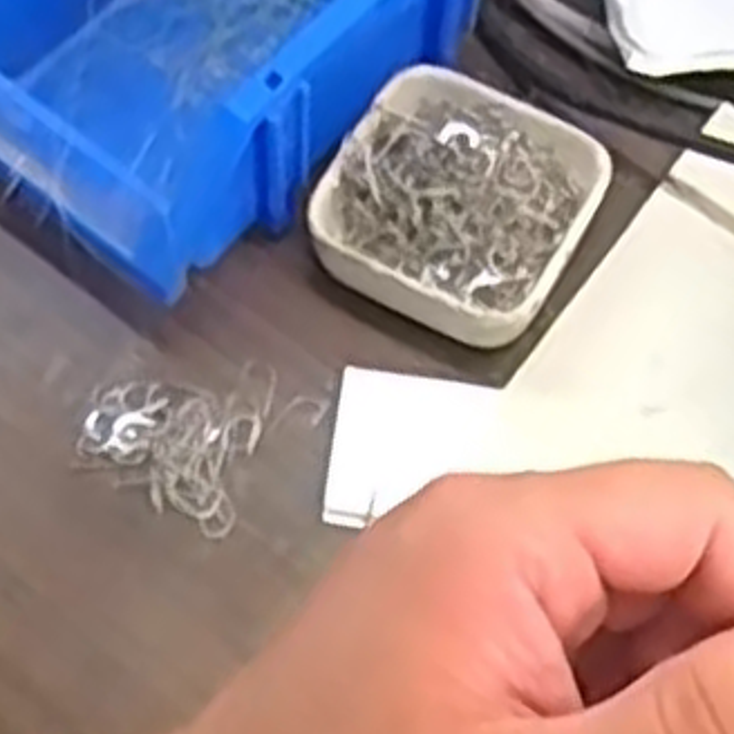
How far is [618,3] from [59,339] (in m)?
0.218

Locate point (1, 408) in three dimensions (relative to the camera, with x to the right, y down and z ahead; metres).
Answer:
(-0.117, 0.014, 0.469)

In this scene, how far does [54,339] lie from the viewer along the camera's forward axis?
0.480 metres

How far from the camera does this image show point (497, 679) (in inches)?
9.13

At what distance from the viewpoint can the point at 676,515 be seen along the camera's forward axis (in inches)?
9.50

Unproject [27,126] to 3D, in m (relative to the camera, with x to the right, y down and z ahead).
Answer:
(-0.107, -0.075, 0.470)

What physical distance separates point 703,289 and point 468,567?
0.282m

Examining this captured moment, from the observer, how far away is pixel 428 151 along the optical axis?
1.586 ft

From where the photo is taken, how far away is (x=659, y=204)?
512 millimetres

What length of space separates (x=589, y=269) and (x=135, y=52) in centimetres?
17.9

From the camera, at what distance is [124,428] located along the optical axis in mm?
466

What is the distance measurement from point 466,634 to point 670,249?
0.297m

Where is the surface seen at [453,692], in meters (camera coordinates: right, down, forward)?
(0.014, 0.052, 0.229)

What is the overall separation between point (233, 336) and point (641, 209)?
0.149m

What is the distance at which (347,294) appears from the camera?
490 mm

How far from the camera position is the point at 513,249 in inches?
18.52

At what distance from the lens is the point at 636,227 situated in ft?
1.665
